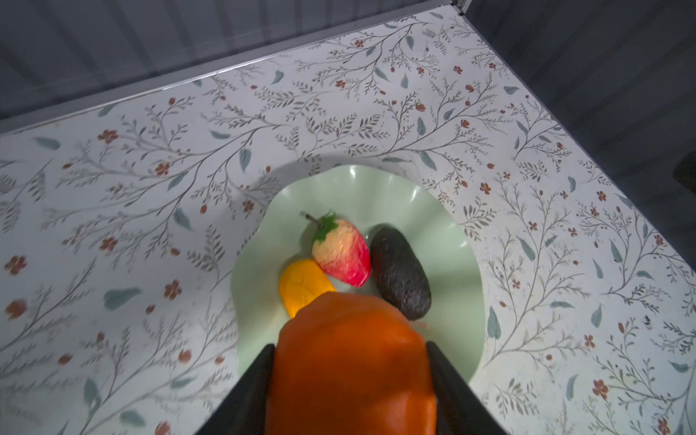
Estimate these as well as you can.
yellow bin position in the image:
not visible
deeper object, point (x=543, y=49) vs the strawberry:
point (x=543, y=49)
